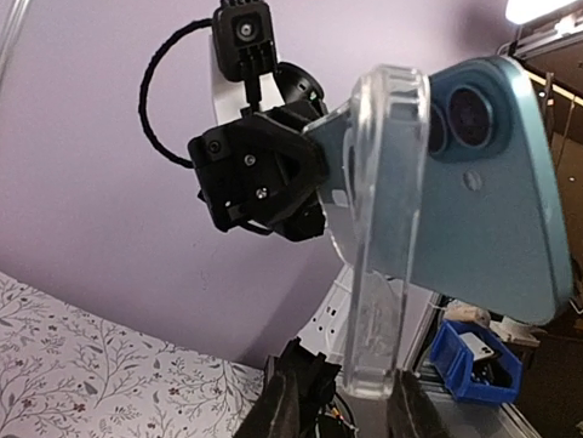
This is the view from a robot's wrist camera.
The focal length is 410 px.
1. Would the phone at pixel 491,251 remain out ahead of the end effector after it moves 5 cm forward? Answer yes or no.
no
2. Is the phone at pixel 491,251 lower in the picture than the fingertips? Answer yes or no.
no
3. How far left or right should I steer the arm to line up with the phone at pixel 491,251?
right by 4 cm
